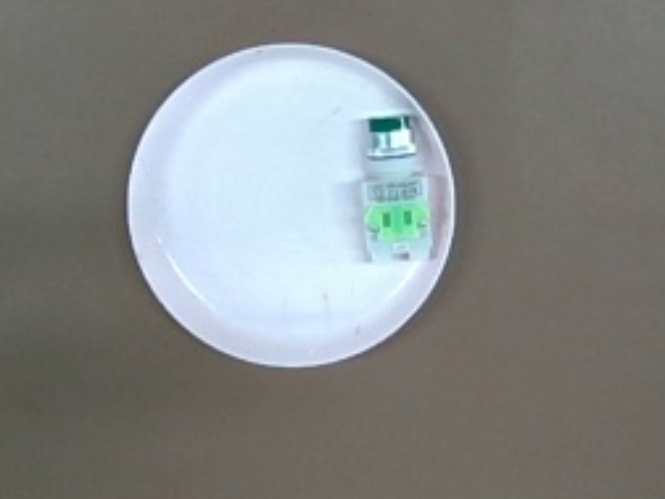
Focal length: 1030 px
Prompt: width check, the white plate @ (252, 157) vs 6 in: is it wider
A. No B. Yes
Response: B

